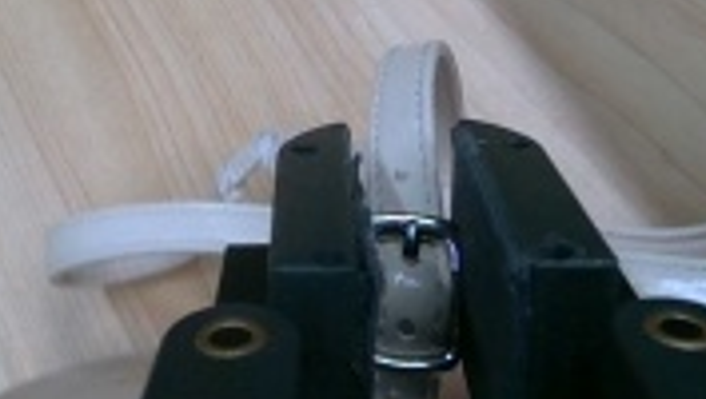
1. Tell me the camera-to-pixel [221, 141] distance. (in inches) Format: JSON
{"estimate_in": 8.0}
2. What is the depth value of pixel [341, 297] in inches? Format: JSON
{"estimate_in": 3.0}
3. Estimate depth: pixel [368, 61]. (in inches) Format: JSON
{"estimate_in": 8.2}
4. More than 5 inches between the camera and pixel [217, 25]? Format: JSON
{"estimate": true}
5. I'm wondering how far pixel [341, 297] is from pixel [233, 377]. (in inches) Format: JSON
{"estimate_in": 0.6}
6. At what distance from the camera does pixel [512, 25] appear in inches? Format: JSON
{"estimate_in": 8.3}
